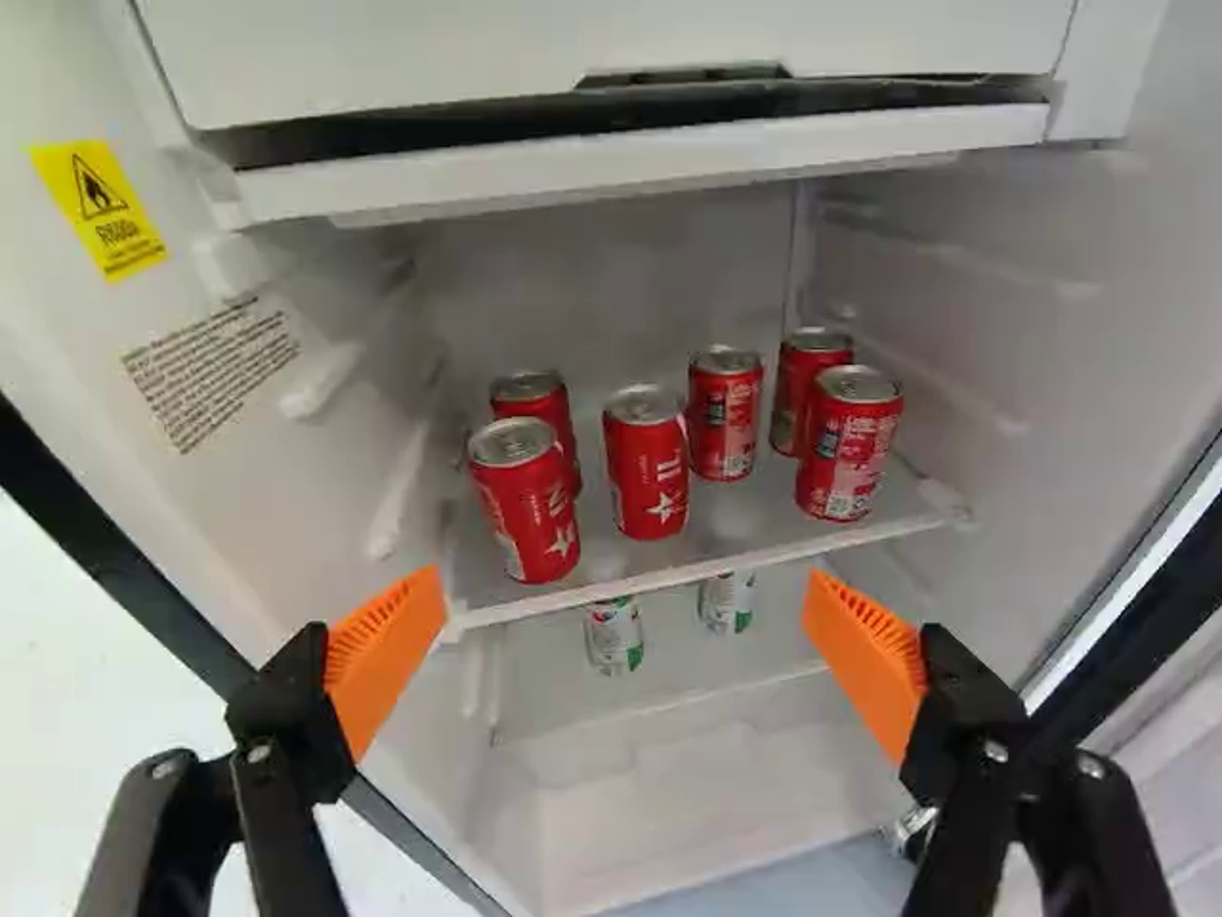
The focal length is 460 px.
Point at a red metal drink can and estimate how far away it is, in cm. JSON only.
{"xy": [520, 467], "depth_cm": 26.1}
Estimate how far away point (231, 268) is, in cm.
16.5
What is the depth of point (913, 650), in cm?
13.2
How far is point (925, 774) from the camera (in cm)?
11.1
